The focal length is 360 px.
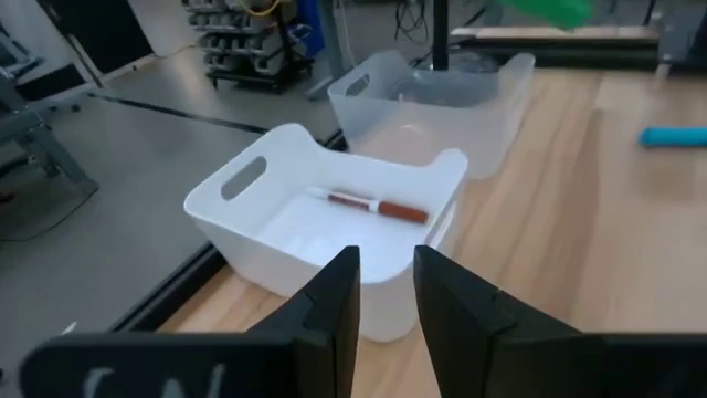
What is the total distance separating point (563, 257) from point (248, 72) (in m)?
3.331

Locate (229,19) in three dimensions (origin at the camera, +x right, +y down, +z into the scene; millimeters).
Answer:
(-1015, -1459, 2831)

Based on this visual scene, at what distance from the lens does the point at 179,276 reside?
0.311m

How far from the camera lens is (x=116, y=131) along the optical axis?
307.8 cm

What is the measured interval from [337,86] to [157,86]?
13.672 ft

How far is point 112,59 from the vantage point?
4.056m

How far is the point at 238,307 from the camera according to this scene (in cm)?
29.3

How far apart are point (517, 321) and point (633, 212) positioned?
0.310 m

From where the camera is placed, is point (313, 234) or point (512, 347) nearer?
point (512, 347)

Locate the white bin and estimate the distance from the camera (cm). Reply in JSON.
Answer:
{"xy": [330, 221], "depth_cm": 35.2}

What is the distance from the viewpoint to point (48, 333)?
57.70 inches

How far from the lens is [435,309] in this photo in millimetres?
85

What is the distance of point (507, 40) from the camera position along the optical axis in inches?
24.22

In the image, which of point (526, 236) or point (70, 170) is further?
point (70, 170)

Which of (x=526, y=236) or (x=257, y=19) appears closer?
(x=526, y=236)

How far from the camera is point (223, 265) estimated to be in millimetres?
333

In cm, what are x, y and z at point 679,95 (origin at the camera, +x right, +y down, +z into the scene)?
(38.1, -12.6, 41.7)

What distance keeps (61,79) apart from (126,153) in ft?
6.455
